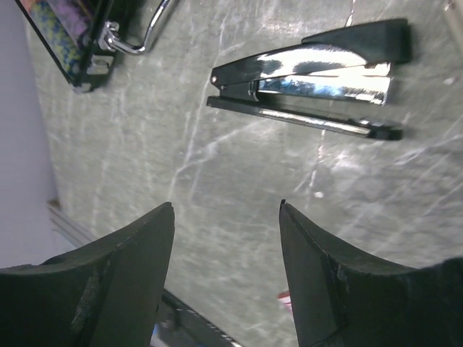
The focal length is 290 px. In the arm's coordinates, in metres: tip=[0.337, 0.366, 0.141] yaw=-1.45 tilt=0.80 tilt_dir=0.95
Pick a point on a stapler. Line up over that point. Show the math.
Stapler: pixel (344, 64)
Spot straight below the gripper: (318, 153)
Offset right in the image ~ 0.022 m
Offset up in the image ~ 0.070 m
Image right, in the arm's axes = (cos(yaw), sin(yaw)) = (cos(-1.45), sin(-1.45)) = (0.121, -0.993)
Image up, in the arm's axes = (-sin(yaw), cos(yaw)) = (0.993, 0.121)
Move = offset right * image right + offset up * image up = 0.022 * (0.121, -0.993) + 0.070 * (0.993, 0.121) = (0.072, -0.013) m
Goal = tip + move = (0.337, 0.366) + (0.072, -0.013) = (0.409, 0.353) m
Length of the move = sqrt(0.072**2 + (-0.013)**2) = 0.073 m
Lined up to begin with (within 0.02 m)? 0.073 >= 0.02, so no
